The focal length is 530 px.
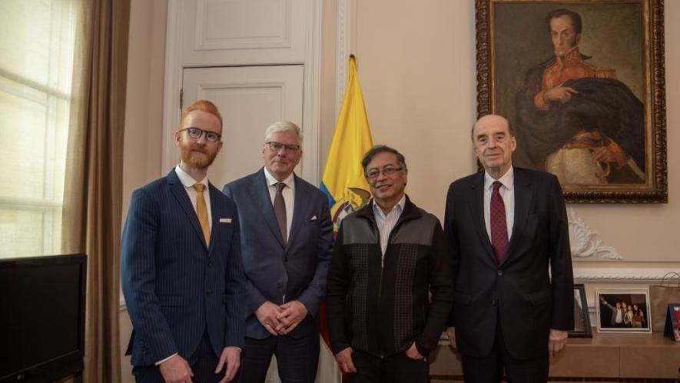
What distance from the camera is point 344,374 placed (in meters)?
2.26

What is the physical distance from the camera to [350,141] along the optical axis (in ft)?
10.8

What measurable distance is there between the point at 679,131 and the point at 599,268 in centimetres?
100

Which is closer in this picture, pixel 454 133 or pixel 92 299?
pixel 92 299

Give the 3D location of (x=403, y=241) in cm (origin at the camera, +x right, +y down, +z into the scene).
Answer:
(26, 21, 218)

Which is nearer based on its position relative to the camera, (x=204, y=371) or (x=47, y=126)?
(x=204, y=371)

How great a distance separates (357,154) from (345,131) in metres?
0.21

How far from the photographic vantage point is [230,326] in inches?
76.8

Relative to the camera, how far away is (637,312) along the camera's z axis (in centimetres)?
310

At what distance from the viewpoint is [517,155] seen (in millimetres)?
3334

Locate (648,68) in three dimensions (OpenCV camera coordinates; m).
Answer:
(1.93, -0.77, 3.30)

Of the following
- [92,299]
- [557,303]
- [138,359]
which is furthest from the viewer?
[92,299]

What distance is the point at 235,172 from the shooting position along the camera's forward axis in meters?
3.55

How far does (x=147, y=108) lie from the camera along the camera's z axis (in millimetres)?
3506

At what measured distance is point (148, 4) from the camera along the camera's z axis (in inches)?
140

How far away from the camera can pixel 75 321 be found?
2.01m

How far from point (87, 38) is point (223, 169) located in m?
1.21

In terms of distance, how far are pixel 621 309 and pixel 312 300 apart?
1970mm

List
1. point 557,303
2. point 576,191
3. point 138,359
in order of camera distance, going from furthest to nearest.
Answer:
point 576,191
point 557,303
point 138,359

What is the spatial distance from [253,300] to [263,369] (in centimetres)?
30

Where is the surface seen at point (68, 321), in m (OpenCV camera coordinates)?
(-1.02, 0.49, 1.98)

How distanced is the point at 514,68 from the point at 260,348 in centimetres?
235

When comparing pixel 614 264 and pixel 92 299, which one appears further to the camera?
pixel 614 264
